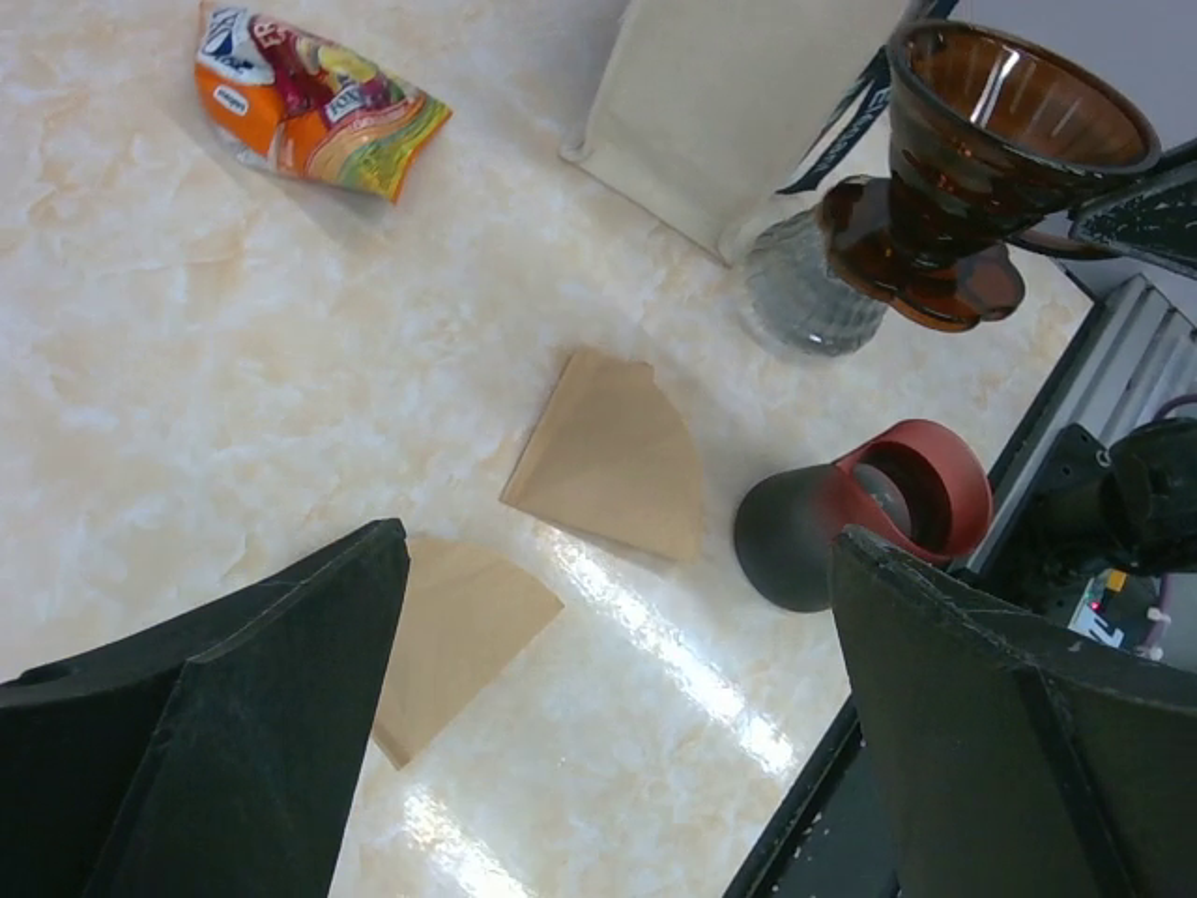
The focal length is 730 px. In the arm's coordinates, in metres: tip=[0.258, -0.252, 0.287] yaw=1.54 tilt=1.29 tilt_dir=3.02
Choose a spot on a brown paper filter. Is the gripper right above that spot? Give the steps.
Brown paper filter: pixel (608, 468)
Spot straight below the gripper: (471, 677)
Offset right in the picture ≈ 0.069 m
Offset up in the picture ≈ 0.118 m
Picture right, in the arm's axes = (cos(yaw), sin(yaw)) = (cos(1.54), sin(1.54)) = (0.031, 1.000)
Picture up, in the arm's axes = (-sin(yaw), cos(yaw)) = (-1.000, 0.031)
Move = offset right * picture right + offset up * picture up = 0.069 * (0.031, 1.000) + 0.118 * (-1.000, 0.031) = (-0.116, 0.073) m
Goal = tip + move = (0.258, -0.252) + (-0.116, 0.073) = (0.142, -0.179) m
Length of the move = sqrt((-0.116)^2 + 0.073^2) = 0.137 m
Lined up (within 0.02 m)? 0.137 >= 0.02, so no
